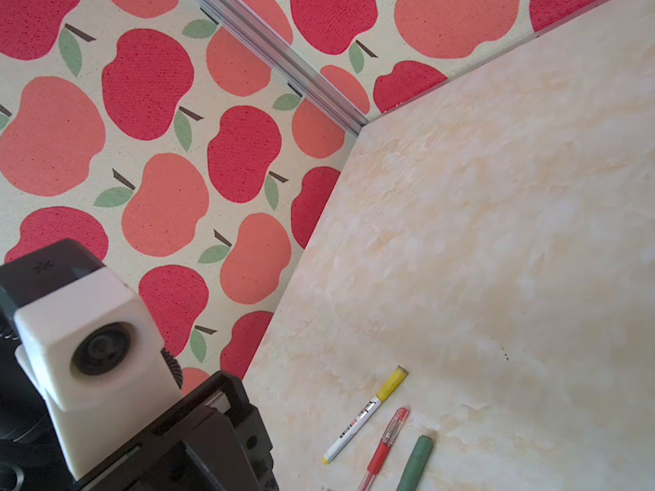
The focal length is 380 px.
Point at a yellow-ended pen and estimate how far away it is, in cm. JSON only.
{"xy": [366, 413], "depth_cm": 40.8}
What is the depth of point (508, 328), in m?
0.320
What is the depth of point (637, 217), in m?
0.272
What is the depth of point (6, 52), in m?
0.596
